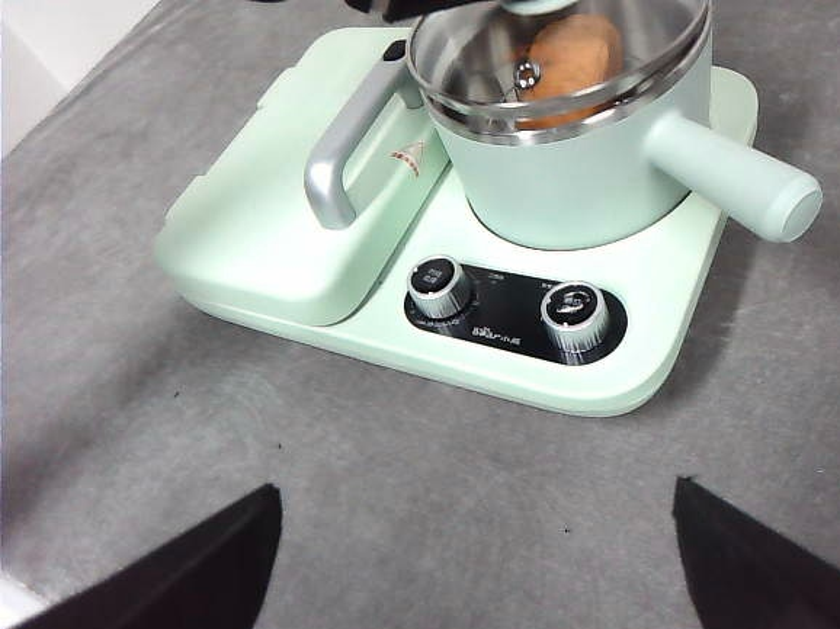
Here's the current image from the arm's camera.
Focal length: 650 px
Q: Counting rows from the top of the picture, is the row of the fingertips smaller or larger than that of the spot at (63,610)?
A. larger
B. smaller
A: B.
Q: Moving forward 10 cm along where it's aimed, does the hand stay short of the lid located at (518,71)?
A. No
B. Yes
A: B.
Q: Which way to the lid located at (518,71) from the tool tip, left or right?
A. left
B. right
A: B.
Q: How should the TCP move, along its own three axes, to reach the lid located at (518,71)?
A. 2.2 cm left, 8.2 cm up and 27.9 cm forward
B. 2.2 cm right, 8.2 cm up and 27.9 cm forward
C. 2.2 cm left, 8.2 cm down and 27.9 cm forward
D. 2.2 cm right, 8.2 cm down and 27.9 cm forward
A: B.
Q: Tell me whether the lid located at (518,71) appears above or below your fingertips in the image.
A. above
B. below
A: A.
